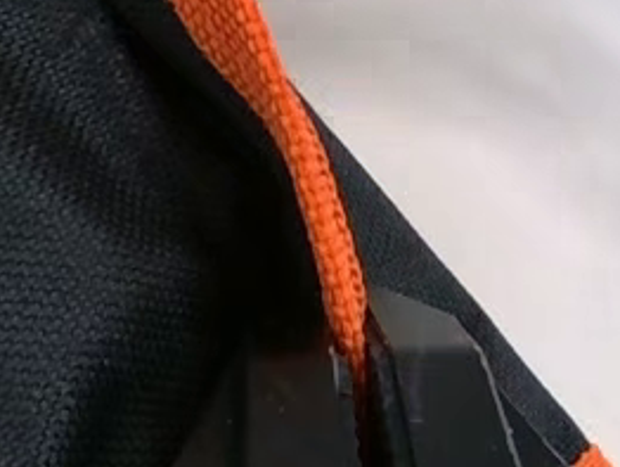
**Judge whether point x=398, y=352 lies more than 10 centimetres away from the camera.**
nope

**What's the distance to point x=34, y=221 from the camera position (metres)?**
0.082 metres

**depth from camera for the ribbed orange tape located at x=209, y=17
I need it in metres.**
0.088 metres

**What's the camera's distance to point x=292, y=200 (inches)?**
3.6 inches

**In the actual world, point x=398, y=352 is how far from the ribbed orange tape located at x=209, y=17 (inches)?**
1.4 inches

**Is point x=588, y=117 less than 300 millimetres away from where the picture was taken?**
yep

